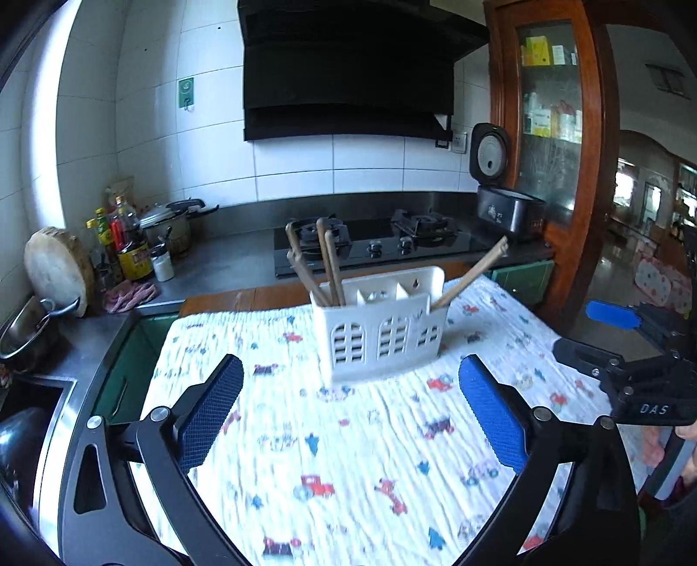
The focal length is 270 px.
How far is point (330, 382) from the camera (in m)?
0.381
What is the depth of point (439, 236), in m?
0.988
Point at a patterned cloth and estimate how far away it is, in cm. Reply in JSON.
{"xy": [386, 472], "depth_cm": 25.5}
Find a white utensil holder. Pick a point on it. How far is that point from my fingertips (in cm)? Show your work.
Where the fingertips would meet: at (351, 351), depth ≈ 13.1 cm
White utensil holder: at (386, 331), depth ≈ 34.8 cm
Ahead = object depth - fingertip depth = 34.8 - 13.1 = 21.7 cm
Right of the fingertips ≈ 4.5 cm
Down from the fingertips ≈ 3.0 cm
Distance = √(ahead² + right² + down²) = √(21.7² + 4.5² + 3.0²) = 22.4 cm
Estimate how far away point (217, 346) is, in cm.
44.9
